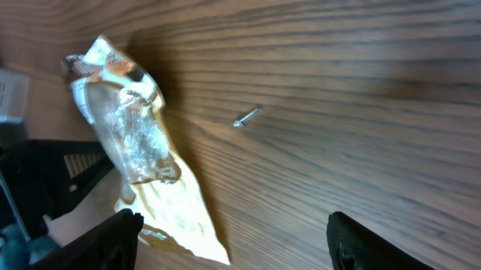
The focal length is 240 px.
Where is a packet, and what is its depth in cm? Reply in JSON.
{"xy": [117, 96], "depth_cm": 18.8}
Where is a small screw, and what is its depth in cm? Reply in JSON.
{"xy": [239, 122], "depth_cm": 17.6}
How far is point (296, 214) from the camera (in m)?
0.18
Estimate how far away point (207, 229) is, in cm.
22.2
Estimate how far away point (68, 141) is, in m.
0.22
